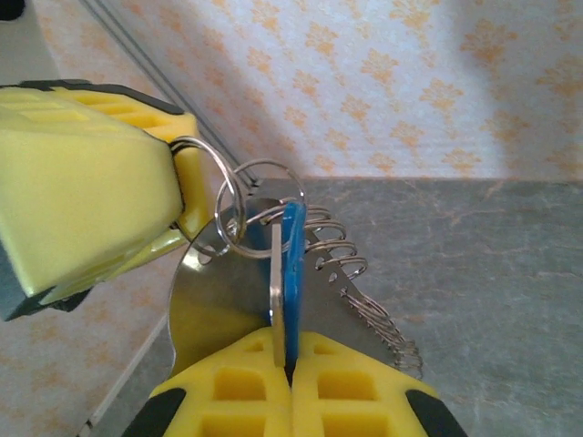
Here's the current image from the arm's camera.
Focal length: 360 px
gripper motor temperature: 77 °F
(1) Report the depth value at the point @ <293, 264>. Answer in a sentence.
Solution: The z-distance from the camera to the point @ <293, 264> is 0.071 m.
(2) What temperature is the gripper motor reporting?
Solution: 77 °F
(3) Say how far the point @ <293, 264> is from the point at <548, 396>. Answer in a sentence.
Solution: The distance from the point @ <293, 264> to the point at <548, 396> is 0.414 m.
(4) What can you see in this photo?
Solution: Yellow gripper jaws, a flat blue piece, metal rings and wire coils, a shiny curved metal surface, a yellow and black object, a grey surface and patterned wallpaper.
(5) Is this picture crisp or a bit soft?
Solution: A bit soft and grainy
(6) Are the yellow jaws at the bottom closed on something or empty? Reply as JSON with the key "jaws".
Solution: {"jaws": "closed on something"}
